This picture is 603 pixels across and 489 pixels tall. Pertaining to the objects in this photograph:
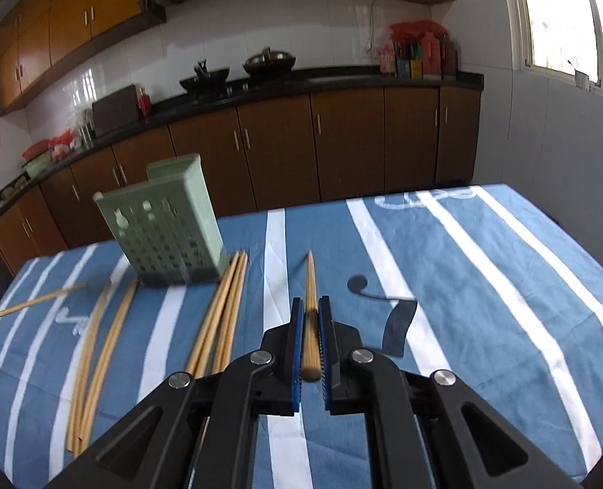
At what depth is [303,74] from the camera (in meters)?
1.56

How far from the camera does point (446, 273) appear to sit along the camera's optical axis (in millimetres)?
277

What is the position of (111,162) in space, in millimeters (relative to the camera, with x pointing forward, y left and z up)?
(1169, 1086, 455)

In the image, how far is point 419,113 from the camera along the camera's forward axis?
1.29m

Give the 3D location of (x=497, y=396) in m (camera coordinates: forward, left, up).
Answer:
(0.149, -0.162, -0.129)

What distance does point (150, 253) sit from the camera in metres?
0.28

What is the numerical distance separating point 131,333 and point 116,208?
14.4cm

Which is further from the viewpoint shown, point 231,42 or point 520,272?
point 231,42

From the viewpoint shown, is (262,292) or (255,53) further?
(255,53)

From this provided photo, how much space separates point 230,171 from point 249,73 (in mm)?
607

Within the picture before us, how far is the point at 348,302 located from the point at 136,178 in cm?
147.0

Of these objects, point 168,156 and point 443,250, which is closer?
point 443,250

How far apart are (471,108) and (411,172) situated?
629mm

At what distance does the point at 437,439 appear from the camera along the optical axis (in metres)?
0.05

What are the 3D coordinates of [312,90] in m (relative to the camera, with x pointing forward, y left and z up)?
(1.171, -0.050, 0.771)

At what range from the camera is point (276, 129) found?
1263mm

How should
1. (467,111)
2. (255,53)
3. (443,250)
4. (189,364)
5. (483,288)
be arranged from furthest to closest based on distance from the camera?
1. (255,53)
2. (467,111)
3. (443,250)
4. (483,288)
5. (189,364)

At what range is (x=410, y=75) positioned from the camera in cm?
144.5

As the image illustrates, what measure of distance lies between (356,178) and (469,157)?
0.87m

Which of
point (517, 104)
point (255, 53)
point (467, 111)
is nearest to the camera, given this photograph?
point (517, 104)

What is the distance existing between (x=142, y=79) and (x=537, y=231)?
2181 mm

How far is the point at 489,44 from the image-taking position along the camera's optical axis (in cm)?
95.1

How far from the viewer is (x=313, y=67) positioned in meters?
1.54
